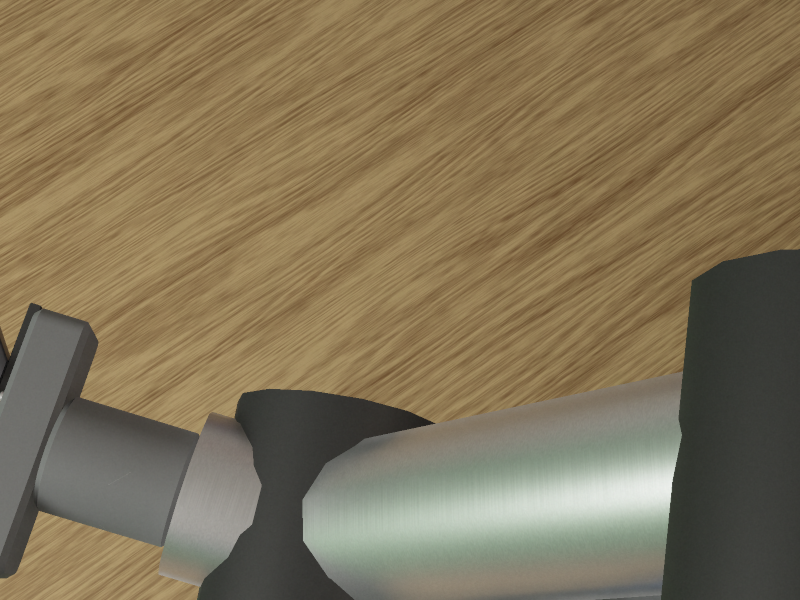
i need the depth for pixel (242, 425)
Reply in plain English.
The scene depth at pixel (242, 425) is 615 millimeters.
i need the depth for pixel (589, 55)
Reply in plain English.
The scene depth at pixel (589, 55) is 1956 millimeters.
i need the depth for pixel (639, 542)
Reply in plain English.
The scene depth at pixel (639, 542) is 453 millimeters.
